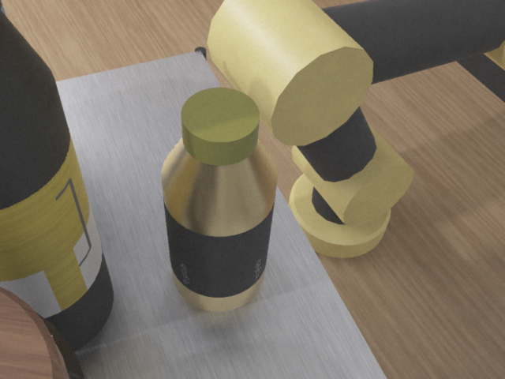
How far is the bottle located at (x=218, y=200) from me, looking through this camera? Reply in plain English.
The camera is separated from the bottle located at (x=218, y=200) by 0.226 metres.
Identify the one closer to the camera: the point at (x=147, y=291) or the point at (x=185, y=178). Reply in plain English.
In this photo, of the point at (x=147, y=291) and the point at (x=185, y=178), the one closer to the camera is the point at (x=185, y=178).
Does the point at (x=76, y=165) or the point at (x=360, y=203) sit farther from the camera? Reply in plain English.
Ranking the point at (x=76, y=165) and the point at (x=360, y=203) by depth, the farther comes out as the point at (x=360, y=203).
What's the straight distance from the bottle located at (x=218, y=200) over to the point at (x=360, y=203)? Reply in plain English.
A straight line from the bottle located at (x=218, y=200) to the point at (x=360, y=203) would be 0.383 metres long.
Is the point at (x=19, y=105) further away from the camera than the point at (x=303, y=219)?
No
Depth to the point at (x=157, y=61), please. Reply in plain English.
The camera sees the point at (x=157, y=61) at a depth of 0.412 metres.
